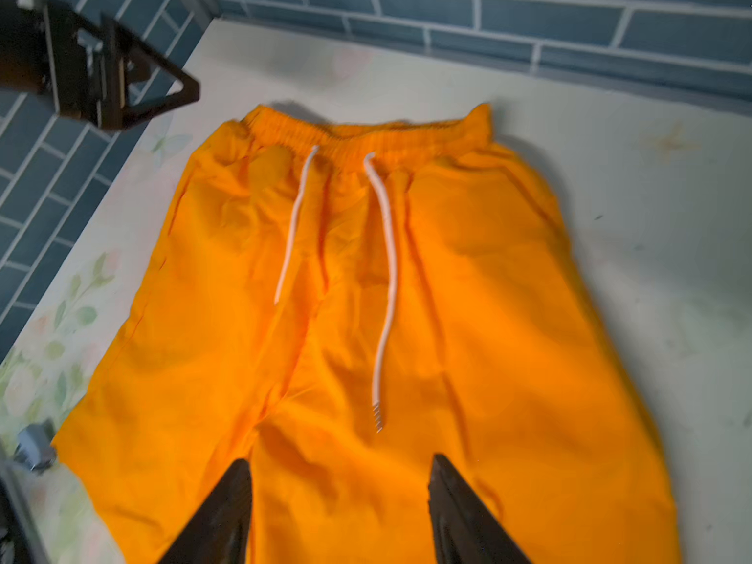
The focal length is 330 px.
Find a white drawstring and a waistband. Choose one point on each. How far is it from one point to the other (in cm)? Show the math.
White drawstring: pixel (295, 214), depth ≈ 34.1 cm
Waistband: pixel (402, 143), depth ≈ 33.6 cm
Gap across the image ≈ 12.8 cm
Depth gap = 34.1 - 33.6 = 0.5 cm
Straight-line distance = √(gap across the image² + depth gap²) = √(12.8² + 0.5²) = 12.8 cm
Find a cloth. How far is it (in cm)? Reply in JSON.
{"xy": [226, 377], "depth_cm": 34.9}
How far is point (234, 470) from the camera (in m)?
0.086
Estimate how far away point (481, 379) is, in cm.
25.6
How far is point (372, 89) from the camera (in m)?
0.400
